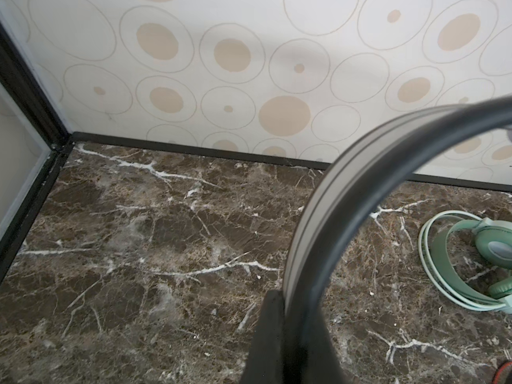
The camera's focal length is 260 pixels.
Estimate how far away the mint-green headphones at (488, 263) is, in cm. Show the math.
True span ≈ 17.4 cm
Edges: (478, 310), (497, 221)
Span in the image = √((497 − 478)² + (310 − 221)²) = 91 px
Distance from the camera = focal length × true span ÷ span in the image = 260 × 17.4 ÷ 91 = 49.7 cm
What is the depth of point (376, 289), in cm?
48.3
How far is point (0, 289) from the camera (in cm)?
36.1
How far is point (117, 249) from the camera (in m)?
0.42
